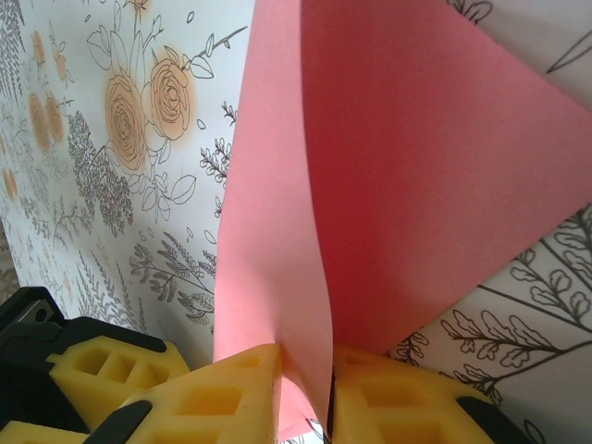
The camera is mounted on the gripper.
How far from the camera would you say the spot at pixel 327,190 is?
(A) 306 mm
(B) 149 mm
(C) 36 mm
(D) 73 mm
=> D
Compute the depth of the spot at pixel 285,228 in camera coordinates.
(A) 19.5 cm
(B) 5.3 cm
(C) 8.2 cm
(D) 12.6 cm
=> C
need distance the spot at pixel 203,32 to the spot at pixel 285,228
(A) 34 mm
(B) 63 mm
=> B
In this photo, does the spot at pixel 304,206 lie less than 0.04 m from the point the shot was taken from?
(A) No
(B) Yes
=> A
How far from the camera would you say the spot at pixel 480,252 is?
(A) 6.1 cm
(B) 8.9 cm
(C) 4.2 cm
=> A
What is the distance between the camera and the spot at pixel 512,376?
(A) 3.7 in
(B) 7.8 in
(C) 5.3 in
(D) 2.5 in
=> D
